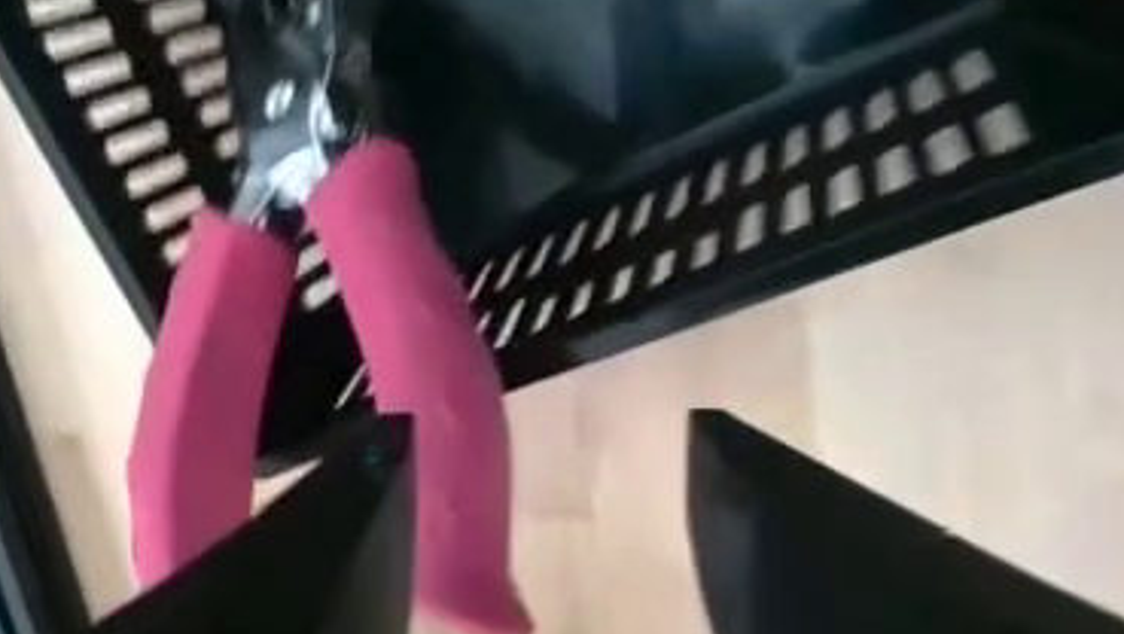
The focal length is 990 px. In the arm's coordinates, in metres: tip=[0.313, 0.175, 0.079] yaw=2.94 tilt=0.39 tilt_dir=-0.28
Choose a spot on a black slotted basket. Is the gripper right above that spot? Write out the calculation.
Black slotted basket: pixel (1049, 83)
Going straight down, the gripper lands at: (631, 316)
Offset right in the image ≈ 0.053 m
Offset up in the image ≈ 0.033 m
Image right, in the arm's axes = (cos(yaw), sin(yaw)) = (cos(2.94), sin(2.94)) = (-0.980, 0.200)
Image up, in the arm's axes = (-sin(yaw), cos(yaw)) = (-0.200, -0.980)
Move = offset right × image right + offset up × image up = 0.053 × (-0.980, 0.200) + 0.033 × (-0.200, -0.980) = (-0.059, -0.022) m
New position = tip + move = (0.313, 0.175) + (-0.059, -0.022) = (0.254, 0.153) m
Length of the move = √((-0.059)² + (-0.022)²) = 0.063 m
Lined up (within 0.02 m)? 0.063 ≥ 0.02, so no
